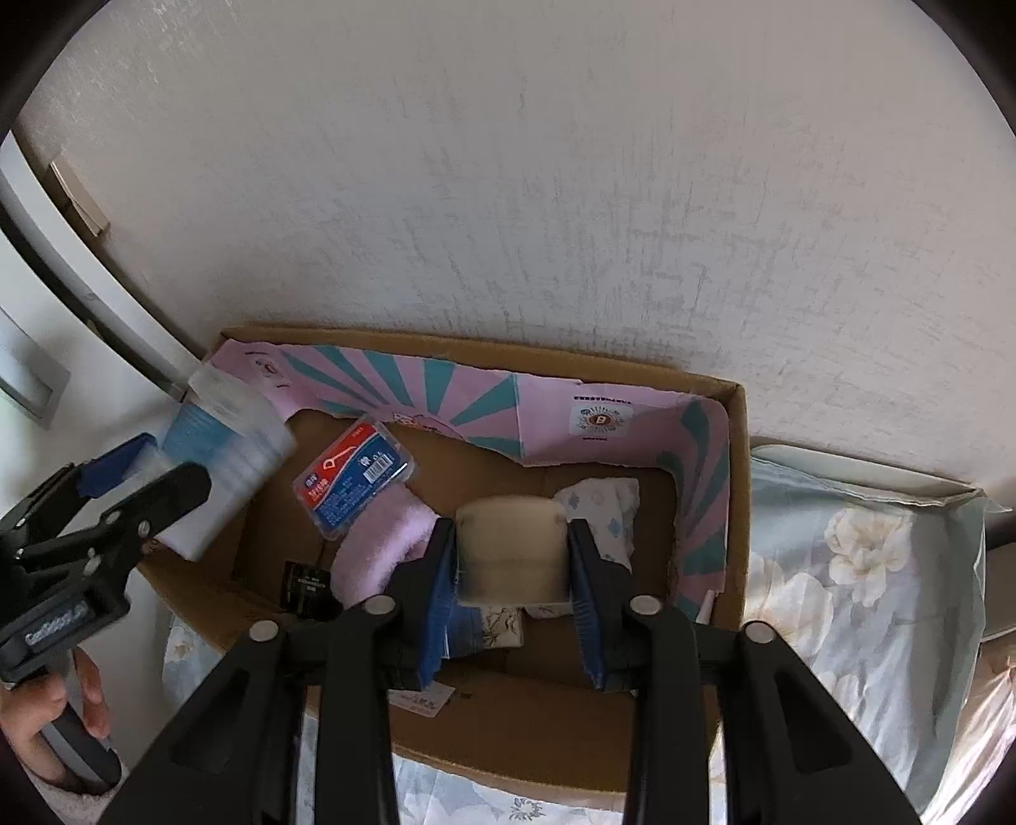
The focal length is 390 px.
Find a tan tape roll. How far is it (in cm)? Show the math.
Position in the image: (513, 539)
Opposite edges: (510, 495), (513, 606)
Size in the image = sqrt((513 - 510)^2 + (606 - 495)^2) = 111 px
True size: about 3.1 cm
Distance from the camera = focal length * true size / size in the image = 390 * 3.1 / 111 = 10.9 cm
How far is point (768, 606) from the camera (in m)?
0.183
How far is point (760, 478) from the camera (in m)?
0.214
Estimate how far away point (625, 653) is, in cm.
6.4
